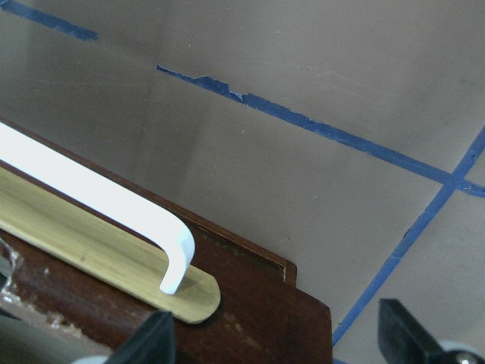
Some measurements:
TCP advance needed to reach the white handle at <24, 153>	0.5 cm.
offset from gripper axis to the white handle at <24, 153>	11.1 cm left and 7.0 cm up.
